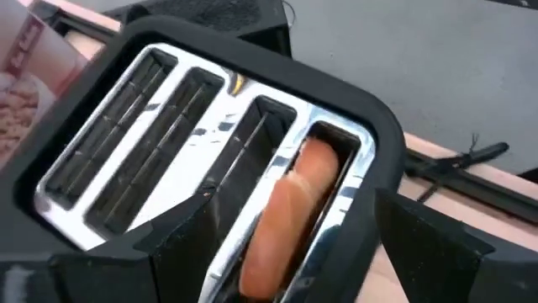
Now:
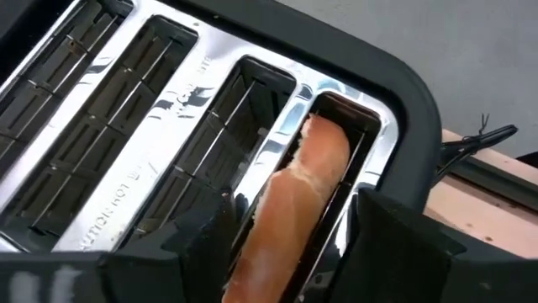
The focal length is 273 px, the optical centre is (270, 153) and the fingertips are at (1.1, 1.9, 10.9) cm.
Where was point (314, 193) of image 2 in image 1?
[305, 194]
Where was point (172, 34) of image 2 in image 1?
[206, 80]
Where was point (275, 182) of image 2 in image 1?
[276, 186]
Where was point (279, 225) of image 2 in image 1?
[278, 217]
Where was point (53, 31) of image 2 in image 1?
[122, 80]
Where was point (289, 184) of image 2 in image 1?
[287, 188]
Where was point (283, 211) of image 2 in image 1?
[282, 207]
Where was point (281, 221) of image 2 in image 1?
[280, 214]
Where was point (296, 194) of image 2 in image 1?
[291, 195]
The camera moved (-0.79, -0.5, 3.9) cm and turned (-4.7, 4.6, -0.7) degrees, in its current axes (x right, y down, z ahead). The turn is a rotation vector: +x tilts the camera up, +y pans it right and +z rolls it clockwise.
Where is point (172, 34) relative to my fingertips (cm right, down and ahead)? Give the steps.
Match in image 1: (206, 80)
Lens distortion: small
Without the rotation = (206, 80) rotated by (4.7, -4.6, 0.7) degrees = (181, 52)
Parallax in y = 52 - 34 = 18 px
Pixels from centre = 52 - 153 = -101 px
Depth = (focal length · move down - pixels from centre · move ahead) / parallax = (273 · (-0.5) - (-101) · 3.9) / 18 = (-136.5 - (-393.9)) / 18 = 257.4 / 18 = 14.3 cm
Right of the camera = (x - centre x) · depth / focal length = (172 - 270) · 14.3 / 273 = -5.1 cm
Down from the camera = (y - centre y) · depth / focal length = (34 - 153) · 14.3 / 273 = -6.2 cm
Offset = (right, down, depth) - fingertips = (-5.1, -6.2, 14.3) - (1.1, 1.9, 10.9) = (-6.2, -8.1, 3.4) cm
Would the fingertips close on that exact spot? no
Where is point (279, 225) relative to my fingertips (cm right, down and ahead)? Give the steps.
Match in image 1: (278, 217)
Lens distortion: small
Without the rotation = (278, 217) rotated by (4.7, -4.6, 0.7) degrees = (255, 194)
Parallax in y = 194 - 225 = -31 px
Pixels from centre = 194 - 153 = 41 px
Depth = (focal length · move down - pixels from centre · move ahead) / parallax = (273 · (-0.5) - 41 · 3.9) / (-31) = (-136.5 - 159.9) / (-31) = -296.4 / (-31) = 9.6 cm
Right of the camera = (x - centre x) · depth / focal length = (279 - 270) · 9.6 / 273 = 0.3 cm
Down from the camera = (y - centre y) · depth / focal length = (225 - 153) · 9.6 / 273 = 2.5 cm
Offset = (right, down, depth) - fingertips = (0.3, 2.5, 9.6) - (1.1, 1.9, 10.9) = (-0.8, 0.6, -1.3) cm
Would the fingertips close on that exact spot? yes
